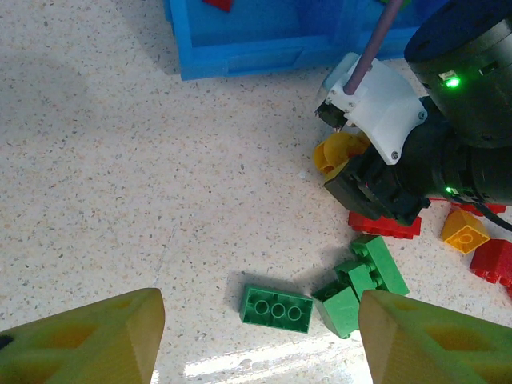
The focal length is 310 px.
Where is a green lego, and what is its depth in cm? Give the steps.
Location: (337, 302)
Endpoints: (328, 285), (351, 331)
Size in the image = sqrt((351 - 328)**2 + (331 - 285)**2) = 51 px
True size ~ 4.6 cm
Distance = focal length * true size / size in the image = 310 * 4.6 / 51 = 28.0 cm
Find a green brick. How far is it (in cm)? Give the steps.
Location: (267, 307)
Endpoints: (242, 302), (310, 316)
Size in the image = sqrt((310 - 242)**2 + (316 - 302)**2) = 69 px
True size ~ 6.7 cm
Distance = focal length * true size / size in the image = 310 * 6.7 / 69 = 30.1 cm
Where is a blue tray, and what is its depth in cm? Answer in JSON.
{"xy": [286, 22], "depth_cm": 33.9}
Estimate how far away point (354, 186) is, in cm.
25.9
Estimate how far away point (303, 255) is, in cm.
31.9
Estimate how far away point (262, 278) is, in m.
0.309
